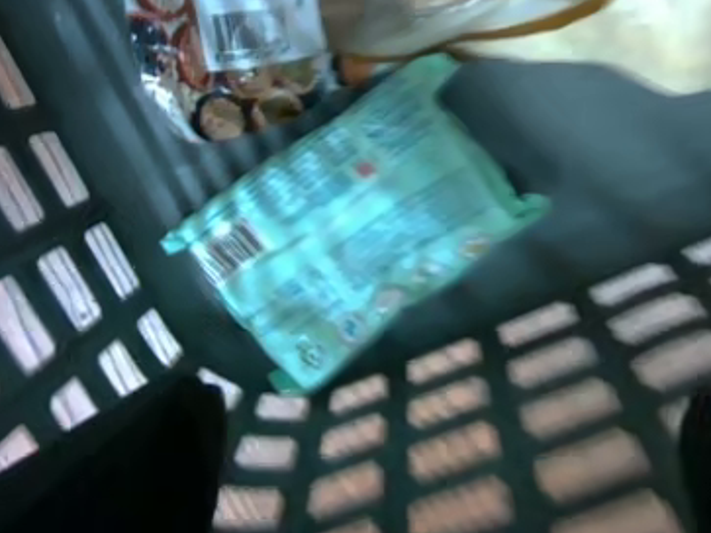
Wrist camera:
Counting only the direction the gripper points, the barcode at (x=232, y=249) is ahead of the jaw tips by 119 mm.
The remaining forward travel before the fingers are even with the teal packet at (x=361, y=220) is 117 mm.
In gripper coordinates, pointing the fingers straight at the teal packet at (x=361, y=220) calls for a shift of 29 mm left and 34 mm down.
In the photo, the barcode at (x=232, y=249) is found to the left of the gripper.
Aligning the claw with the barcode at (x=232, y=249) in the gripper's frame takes 76 mm left and 46 mm down.
